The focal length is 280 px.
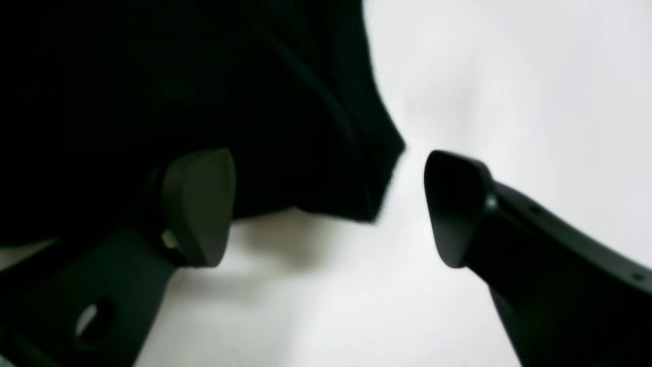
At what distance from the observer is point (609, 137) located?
193 mm

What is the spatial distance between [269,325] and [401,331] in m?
0.087

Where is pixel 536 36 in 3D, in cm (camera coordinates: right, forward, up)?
(12.9, 16.9, 9.0)

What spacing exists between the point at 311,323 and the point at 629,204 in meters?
0.250

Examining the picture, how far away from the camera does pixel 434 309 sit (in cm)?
18.6

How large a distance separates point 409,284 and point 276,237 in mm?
92

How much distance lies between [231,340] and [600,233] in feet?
0.879

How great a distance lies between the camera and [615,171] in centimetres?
19.8

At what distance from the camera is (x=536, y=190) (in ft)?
0.614

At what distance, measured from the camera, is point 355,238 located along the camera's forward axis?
0.166 metres

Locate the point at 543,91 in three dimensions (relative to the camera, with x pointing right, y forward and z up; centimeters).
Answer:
(13.8, 17.6, 5.9)

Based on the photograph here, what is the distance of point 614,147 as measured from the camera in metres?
0.195

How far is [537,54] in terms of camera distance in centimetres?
17.1

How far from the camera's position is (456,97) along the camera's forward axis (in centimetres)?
16.5

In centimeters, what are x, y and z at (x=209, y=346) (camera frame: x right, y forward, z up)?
(-6.6, 15.8, -9.2)

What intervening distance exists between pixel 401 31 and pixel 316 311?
0.168 meters

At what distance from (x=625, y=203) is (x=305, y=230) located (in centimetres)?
24.1

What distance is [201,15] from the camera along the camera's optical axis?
107 mm
